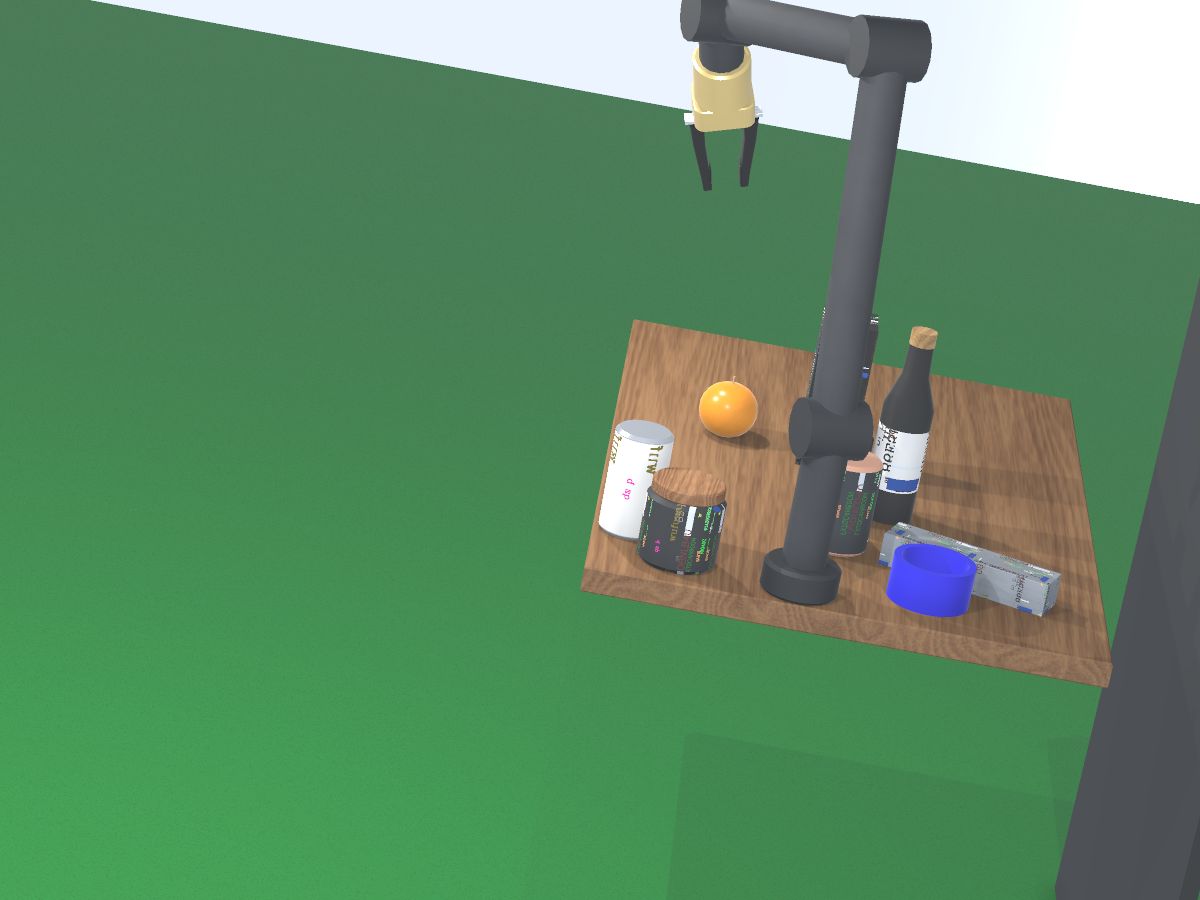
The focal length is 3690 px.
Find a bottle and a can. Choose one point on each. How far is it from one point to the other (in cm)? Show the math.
Bottle: at (905, 431), depth ≈ 426.0 cm
Can: at (632, 474), depth ≈ 408.3 cm
Offset across the image ≈ 32.0 cm
Depth offset = 426.0 − 408.3 = 17.7 cm
Distance = √(offset across the image² + depth offset²) = √(32.0² + 17.7²) = 36.6 cm
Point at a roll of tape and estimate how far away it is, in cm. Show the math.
Pixel: (931, 580)
Opposite edges: (890, 571), (971, 589)
Size in pixels = √((971 − 890)² + (589 − 571)²) = 83 px
Physical size ≈ 9.1 cm
Depth = focal length × physical size / size in pixels = 3690 × 9.1 / 83 = 404.6 cm
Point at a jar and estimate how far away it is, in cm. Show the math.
Pixel: (682, 521)
Opposite edges: (672, 572), (692, 469)
Size in pixels = √((692 − 672)² + (572 − 469)²) = 105 px
Physical size ≈ 11.8 cm
Depth = focal length × physical size / size in pixels = 3690 × 11.8 / 105 = 414.7 cm
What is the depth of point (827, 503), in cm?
399.7
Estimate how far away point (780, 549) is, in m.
4.068
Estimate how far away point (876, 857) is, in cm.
509.8
